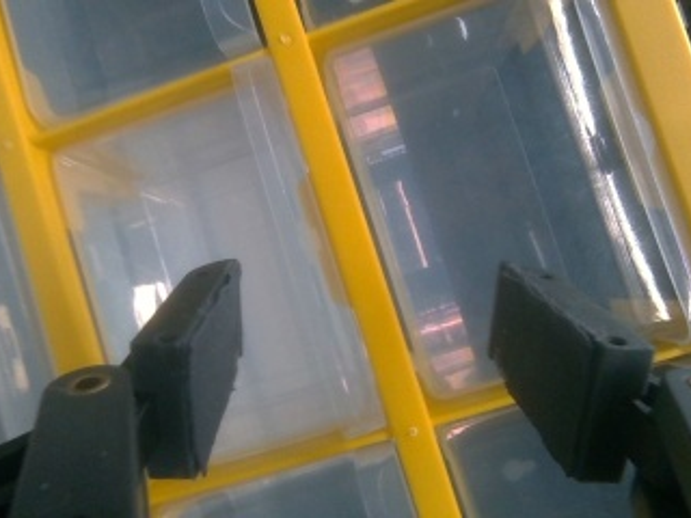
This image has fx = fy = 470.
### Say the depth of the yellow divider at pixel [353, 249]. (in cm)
Approx. 13.8 centimeters.

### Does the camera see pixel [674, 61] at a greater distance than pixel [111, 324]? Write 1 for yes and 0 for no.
0

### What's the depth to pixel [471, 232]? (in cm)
Approx. 14.6 centimeters.

